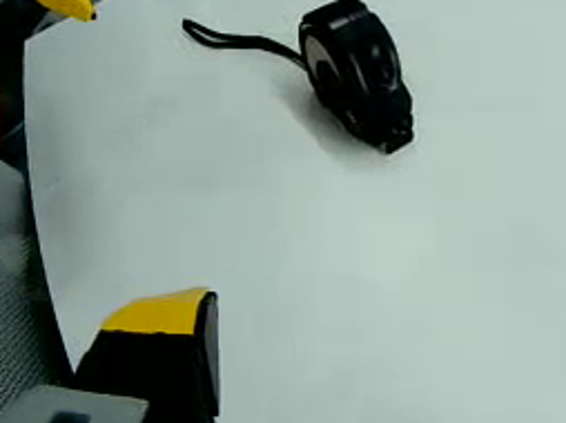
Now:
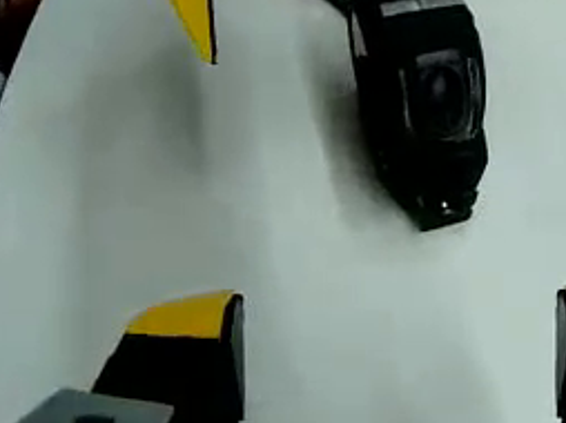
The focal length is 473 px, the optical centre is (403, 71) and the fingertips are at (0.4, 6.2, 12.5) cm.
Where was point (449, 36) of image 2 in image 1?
[370, 31]
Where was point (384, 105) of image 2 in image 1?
[346, 79]
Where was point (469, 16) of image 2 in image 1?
[376, 18]
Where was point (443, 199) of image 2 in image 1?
[393, 126]
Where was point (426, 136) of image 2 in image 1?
[375, 86]
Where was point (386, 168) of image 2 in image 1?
[354, 120]
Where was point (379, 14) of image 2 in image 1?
[329, 29]
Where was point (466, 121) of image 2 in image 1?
[393, 77]
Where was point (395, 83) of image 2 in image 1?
[349, 62]
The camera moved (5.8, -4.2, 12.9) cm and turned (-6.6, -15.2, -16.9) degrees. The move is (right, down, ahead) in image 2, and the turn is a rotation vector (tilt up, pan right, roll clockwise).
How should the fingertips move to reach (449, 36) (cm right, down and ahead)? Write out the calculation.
In image 1: (370, 31)
Lens distortion: small
Without the rotation = (370, 31) rotated by (6.6, 15.2, 16.9) degrees = (518, -15)
Parallax in x = 518 − 449 = 69 px
Pixels from centre = 518 − 403 = 115 px
Depth = (focal length × move right − pixels from centre × move ahead) / parallax = (473 × 5.8 − 115 × 12.9) / 69 = (2743.4 − 1483.5) / 69 = 1259.9 / 69 = 18.3 cm
Right of the camera = (x − centre x) × depth / focal length = (449 − 403) × 18.3 / 473 = 1.8 cm
Down from the camera = (y − centre y) × depth / focal length = (36 − 71) × 18.3 / 473 = -1.4 cm
Offset = (right, down, depth) − fingertips = (1.8, -1.4, 18.3) − (0.4, 6.2, 12.5) = (1.4, -7.6, 5.8) cm
Between the fingers? no
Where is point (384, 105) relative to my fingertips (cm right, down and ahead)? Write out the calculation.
In image 1: (346, 79)
Lens distortion: small
Without the rotation = (346, 79) rotated by (6.6, 15.2, 16.9) degrees = (479, 26)
Parallax in x = 479 − 384 = 95 px
Pixels from centre = 479 − 403 = 76 px
Depth = (focal length × move right − pixels from centre × move ahead) / parallax = (473 × 5.8 − 76 × 12.9) / 95 = (2743.4 − 980.4) / 95 = 1763 / 95 = 18.6 cm
Right of the camera = (x − centre x) × depth / focal length = (384 − 403) × 18.6 / 473 = -0.7 cm
Down from the camera = (y − centre y) × depth / focal length = (105 − 71) × 18.6 / 473 = 1.3 cm
Offset = (right, down, depth) − fingertips = (-0.7, 1.3, 18.6) − (0.4, 6.2, 12.5) = (-1.1, -4.9, 6.1) cm
Between the fingers? no
